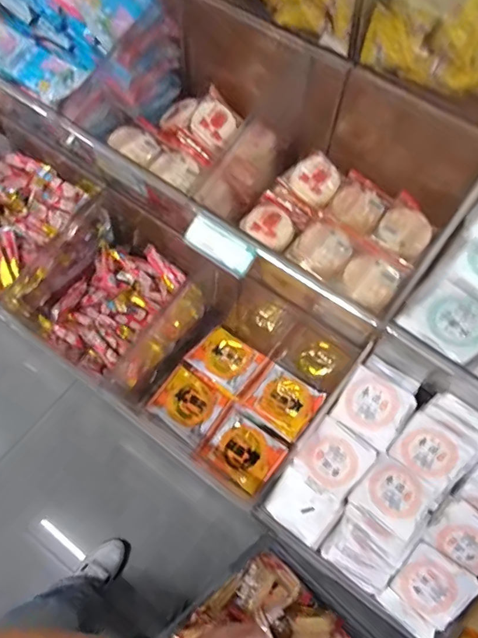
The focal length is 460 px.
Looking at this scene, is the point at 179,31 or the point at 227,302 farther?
the point at 227,302

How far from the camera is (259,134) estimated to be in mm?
739

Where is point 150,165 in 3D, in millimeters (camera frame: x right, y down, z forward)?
(-138, -238, 736)

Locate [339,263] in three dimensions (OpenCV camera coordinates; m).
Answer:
(0.153, -0.082, 0.694)

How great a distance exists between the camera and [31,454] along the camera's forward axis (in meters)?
1.38

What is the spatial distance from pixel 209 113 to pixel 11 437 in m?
1.23

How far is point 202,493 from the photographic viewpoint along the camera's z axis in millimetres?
1400

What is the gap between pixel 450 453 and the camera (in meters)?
0.56

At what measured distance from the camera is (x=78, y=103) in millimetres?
685

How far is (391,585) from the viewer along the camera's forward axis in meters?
0.59

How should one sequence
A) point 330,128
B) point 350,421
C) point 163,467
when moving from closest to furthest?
1. point 350,421
2. point 330,128
3. point 163,467

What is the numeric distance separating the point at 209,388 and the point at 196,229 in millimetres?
364

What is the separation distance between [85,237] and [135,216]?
0.332 ft

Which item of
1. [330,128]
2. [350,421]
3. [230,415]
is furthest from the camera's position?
[230,415]

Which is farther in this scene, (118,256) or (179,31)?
(118,256)

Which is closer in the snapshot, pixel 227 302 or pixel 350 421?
pixel 350 421

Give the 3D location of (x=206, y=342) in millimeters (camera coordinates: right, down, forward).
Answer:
(-63, 48, 898)

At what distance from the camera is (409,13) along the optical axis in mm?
559

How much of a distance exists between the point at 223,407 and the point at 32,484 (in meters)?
0.88

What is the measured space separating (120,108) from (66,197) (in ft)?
0.61

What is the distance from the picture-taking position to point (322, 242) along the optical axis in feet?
2.23

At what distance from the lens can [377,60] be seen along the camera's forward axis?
2.090ft

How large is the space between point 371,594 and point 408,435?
0.22m
